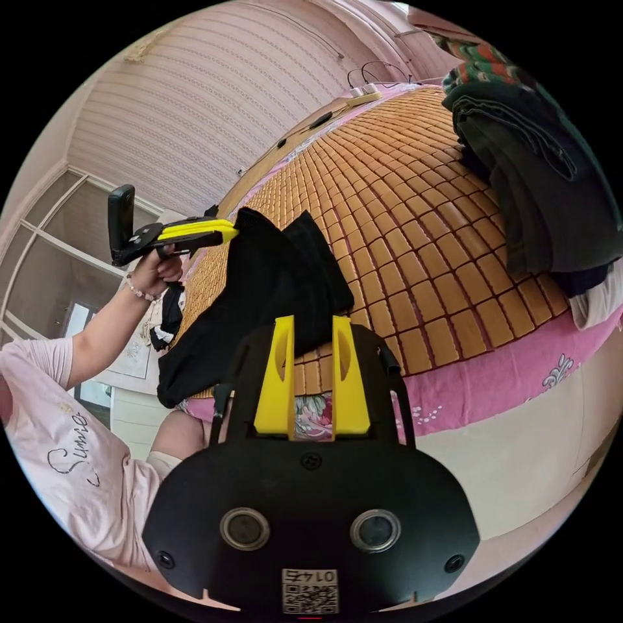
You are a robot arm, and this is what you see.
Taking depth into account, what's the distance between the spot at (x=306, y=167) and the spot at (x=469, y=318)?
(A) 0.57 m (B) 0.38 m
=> (A) 0.57 m
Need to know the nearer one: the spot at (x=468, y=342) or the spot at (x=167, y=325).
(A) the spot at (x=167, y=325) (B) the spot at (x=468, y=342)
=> (B) the spot at (x=468, y=342)
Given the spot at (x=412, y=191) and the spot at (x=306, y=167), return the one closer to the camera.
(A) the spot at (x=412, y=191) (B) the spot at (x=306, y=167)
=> (A) the spot at (x=412, y=191)
